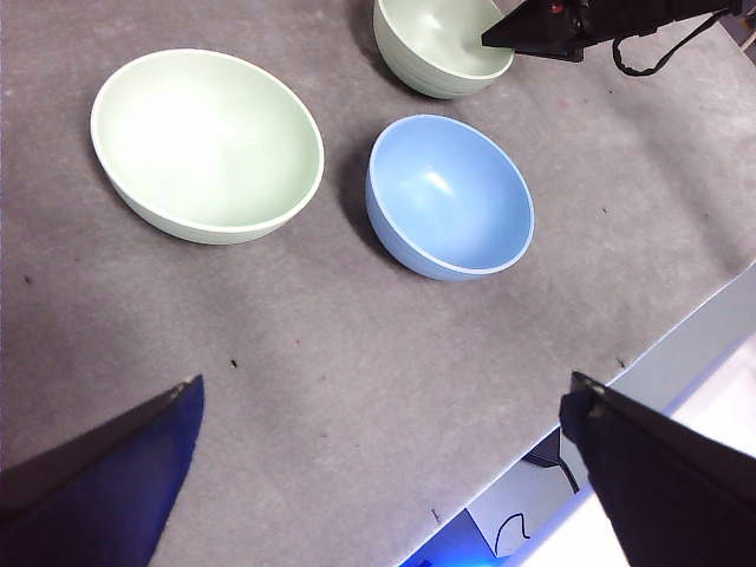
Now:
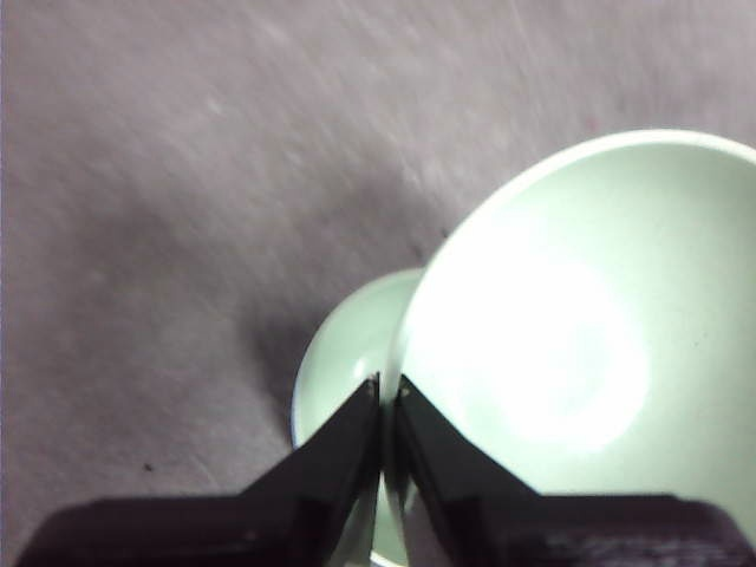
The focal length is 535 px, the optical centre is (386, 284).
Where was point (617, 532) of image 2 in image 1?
on the gripper
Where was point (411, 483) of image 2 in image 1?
on the gripper
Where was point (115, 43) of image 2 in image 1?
out of view
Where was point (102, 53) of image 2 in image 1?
out of view
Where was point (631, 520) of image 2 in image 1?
on the gripper
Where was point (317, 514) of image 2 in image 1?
on the gripper
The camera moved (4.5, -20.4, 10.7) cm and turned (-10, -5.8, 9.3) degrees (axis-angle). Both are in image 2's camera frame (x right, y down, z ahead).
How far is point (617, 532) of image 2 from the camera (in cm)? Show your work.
In image 1: it moves with the camera, so can't triangulate
Depth by eye ≈ 5.3 cm
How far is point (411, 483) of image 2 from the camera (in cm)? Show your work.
In image 1: it moves with the camera, so can't triangulate
Depth by eye ≈ 9.7 cm
